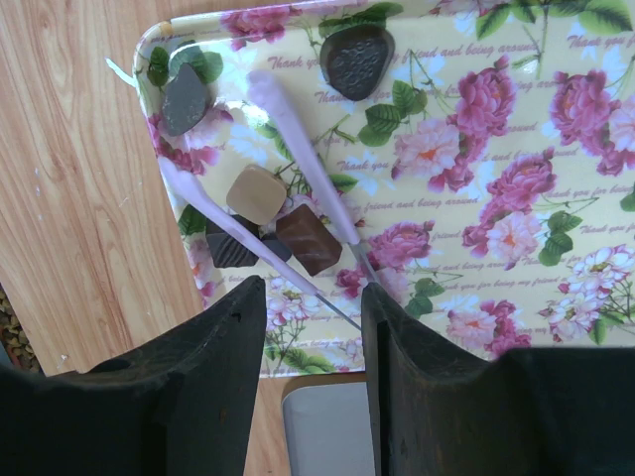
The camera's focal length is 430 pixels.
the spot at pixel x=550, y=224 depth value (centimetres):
23.4
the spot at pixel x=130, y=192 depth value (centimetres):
23.1
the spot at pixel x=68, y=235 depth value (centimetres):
24.5
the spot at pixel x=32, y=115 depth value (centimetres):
21.1
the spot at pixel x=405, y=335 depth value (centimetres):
9.2
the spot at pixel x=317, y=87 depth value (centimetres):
19.9
